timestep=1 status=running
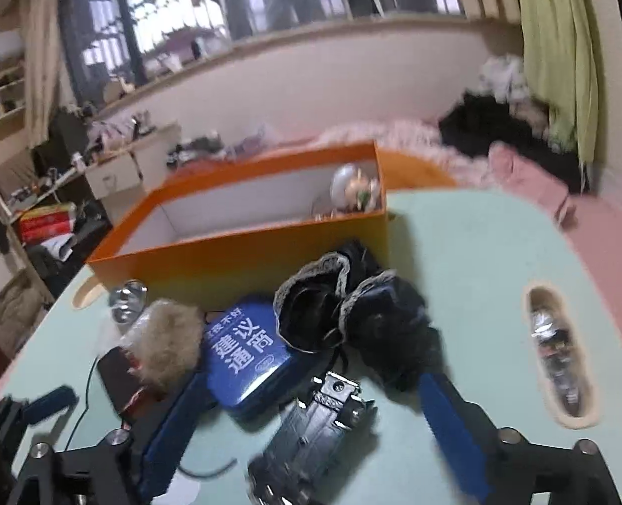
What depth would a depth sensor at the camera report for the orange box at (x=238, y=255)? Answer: It's about 19.5 cm away.
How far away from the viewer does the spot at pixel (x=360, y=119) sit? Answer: The spot at pixel (x=360, y=119) sits about 137.6 cm away.
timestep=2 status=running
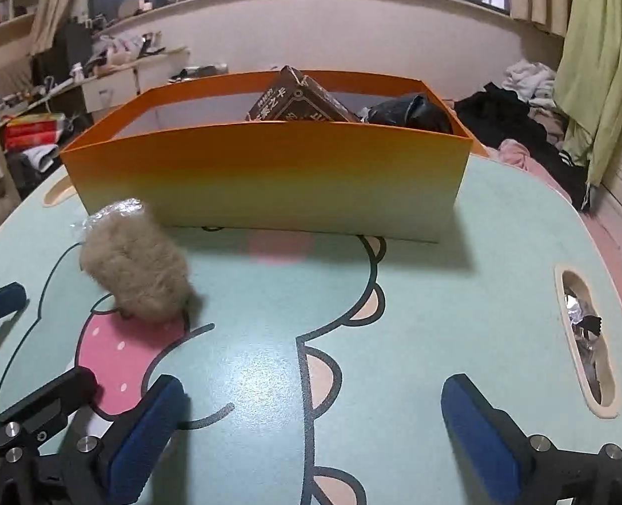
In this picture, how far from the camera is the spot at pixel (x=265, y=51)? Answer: Somewhere near 125.0 cm.
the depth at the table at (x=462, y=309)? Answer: Around 13.9 cm.
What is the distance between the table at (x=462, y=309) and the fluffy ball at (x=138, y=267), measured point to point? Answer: Roughly 15.1 cm.
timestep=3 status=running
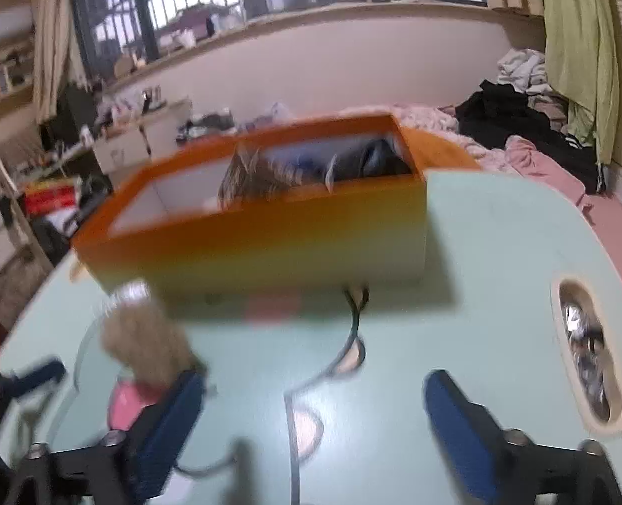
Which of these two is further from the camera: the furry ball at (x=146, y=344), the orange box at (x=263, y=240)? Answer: The orange box is the farther one.
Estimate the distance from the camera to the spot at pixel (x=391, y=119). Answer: 22.9 cm.
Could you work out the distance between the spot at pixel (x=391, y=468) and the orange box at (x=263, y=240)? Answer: It's about 12.9 cm.
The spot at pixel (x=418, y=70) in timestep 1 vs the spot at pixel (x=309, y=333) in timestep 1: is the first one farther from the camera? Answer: yep
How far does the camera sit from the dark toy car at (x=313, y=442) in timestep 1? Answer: Approximately 11.7 cm.
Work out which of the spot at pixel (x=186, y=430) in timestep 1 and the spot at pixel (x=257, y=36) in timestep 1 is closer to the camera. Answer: Pretty sure it's the spot at pixel (x=186, y=430) in timestep 1.
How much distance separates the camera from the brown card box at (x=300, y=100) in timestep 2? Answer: It's 12.4 cm away.
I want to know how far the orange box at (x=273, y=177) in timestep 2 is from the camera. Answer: 15.2 cm, roughly.
